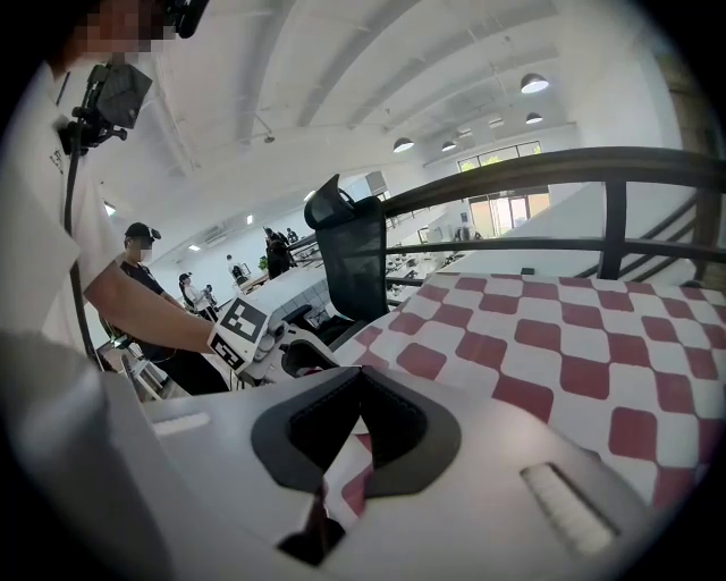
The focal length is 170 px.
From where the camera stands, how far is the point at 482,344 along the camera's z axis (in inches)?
10.43

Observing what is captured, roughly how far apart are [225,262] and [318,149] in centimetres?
387.2

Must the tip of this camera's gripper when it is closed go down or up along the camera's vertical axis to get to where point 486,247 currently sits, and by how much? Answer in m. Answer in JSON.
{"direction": "up", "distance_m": 0.181}

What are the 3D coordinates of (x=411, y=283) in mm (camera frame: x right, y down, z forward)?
(246, -17, 866)

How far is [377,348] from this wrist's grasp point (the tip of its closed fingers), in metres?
0.28

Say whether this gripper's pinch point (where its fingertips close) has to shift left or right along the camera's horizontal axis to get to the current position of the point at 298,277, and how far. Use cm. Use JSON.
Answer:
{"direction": "left", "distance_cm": 51.1}

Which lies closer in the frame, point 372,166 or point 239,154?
point 239,154

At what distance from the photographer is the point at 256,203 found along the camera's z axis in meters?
3.32

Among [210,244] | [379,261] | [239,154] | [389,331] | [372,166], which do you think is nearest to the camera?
[389,331]

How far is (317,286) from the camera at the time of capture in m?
1.00

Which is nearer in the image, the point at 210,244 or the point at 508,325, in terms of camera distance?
the point at 508,325

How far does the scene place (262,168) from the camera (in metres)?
3.10

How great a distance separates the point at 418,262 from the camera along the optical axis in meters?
4.87

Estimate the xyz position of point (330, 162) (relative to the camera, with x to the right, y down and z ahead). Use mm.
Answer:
(-839, -3172, 3821)

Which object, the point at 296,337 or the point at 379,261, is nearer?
the point at 296,337

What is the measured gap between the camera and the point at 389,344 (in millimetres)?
367

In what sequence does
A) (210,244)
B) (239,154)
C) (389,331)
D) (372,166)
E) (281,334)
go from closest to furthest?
(281,334) < (389,331) < (239,154) < (210,244) < (372,166)

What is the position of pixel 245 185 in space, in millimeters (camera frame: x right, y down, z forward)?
(-2605, -2234, 3045)

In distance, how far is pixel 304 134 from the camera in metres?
3.23

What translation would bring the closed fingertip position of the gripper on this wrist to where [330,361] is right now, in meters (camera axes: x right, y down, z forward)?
(-0.049, 0.075, 0.169)

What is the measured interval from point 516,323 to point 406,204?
502 mm

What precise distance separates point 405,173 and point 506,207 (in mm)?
3526

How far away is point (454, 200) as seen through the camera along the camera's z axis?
1.546 feet

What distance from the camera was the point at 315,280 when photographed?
1040 mm

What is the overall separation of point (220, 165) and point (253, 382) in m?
4.63

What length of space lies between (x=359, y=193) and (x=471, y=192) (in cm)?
504.1

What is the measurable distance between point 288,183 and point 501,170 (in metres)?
4.39
